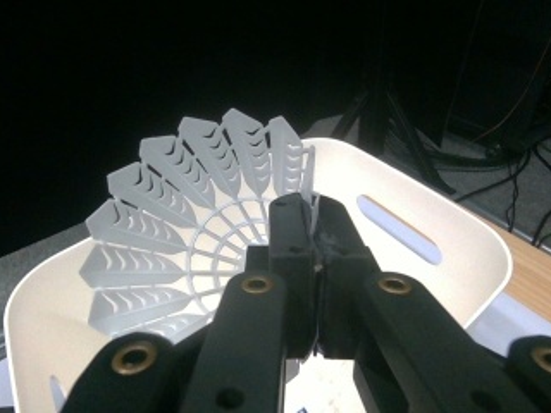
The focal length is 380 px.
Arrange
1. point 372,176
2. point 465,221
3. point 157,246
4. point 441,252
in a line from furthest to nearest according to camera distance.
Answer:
point 372,176
point 441,252
point 465,221
point 157,246

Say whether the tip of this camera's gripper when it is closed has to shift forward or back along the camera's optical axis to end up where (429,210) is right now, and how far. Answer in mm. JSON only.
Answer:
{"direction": "forward", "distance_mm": 146}

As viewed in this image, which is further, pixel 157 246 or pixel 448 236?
pixel 448 236

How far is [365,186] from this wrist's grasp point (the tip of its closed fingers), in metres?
0.202

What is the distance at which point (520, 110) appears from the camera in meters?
1.241

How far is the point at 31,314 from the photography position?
0.731 ft

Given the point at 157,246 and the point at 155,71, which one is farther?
the point at 155,71

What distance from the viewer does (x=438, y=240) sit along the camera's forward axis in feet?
0.860

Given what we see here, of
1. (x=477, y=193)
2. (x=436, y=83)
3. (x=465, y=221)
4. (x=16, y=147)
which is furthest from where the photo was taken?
(x=477, y=193)

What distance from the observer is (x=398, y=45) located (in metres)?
1.276

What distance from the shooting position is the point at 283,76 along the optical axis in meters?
1.305

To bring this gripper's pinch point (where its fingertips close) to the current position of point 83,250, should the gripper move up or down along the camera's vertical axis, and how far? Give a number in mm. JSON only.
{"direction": "down", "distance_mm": 23}

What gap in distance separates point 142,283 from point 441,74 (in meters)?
1.320

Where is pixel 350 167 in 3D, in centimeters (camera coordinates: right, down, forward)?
(6.0, -3.1, 30.4)

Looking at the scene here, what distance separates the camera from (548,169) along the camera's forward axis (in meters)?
1.410

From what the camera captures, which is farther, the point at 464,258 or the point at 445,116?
the point at 445,116

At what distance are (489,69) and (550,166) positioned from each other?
0.485 meters

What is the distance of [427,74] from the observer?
1.274m

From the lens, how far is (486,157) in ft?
4.840

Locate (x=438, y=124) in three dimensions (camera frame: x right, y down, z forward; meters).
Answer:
(0.582, -0.293, 1.350)

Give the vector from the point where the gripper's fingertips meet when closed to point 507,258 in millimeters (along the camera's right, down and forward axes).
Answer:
(121, 23, 95)

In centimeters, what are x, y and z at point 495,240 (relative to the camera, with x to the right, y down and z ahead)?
(12.8, 2.0, 22.1)

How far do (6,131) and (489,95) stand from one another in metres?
1.471

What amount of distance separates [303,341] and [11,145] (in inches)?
45.95

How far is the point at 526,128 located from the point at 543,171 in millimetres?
203

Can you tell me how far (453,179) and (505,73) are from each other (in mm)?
399

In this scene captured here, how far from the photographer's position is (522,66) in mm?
1130
